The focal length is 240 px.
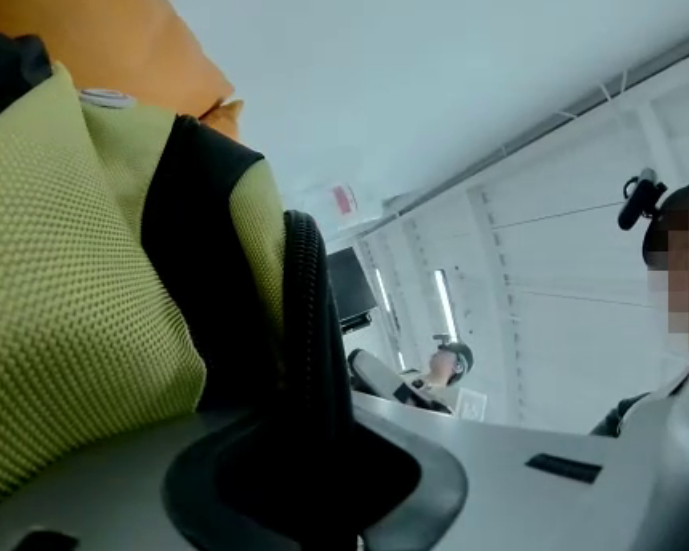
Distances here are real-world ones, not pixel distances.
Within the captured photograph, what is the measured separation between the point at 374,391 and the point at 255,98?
62.8 cm

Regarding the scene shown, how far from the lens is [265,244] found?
0.313 ft

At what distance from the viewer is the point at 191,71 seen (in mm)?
217

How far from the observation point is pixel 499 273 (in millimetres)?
2419

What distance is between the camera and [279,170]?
891mm

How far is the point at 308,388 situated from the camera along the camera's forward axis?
8.3 centimetres

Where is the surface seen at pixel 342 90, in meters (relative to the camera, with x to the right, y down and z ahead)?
(0.007, -0.514, 0.577)

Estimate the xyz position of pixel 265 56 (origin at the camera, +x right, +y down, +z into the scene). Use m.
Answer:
(-0.141, -0.432, 0.359)

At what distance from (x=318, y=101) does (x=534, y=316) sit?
8.725ft

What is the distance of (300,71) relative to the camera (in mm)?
443

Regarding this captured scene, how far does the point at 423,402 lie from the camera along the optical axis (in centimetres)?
25.6

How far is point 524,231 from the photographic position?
6.442ft

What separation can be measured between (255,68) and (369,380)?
585mm

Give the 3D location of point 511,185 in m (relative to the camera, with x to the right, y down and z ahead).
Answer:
(1.498, -0.784, 1.896)

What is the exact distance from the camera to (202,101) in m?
0.27
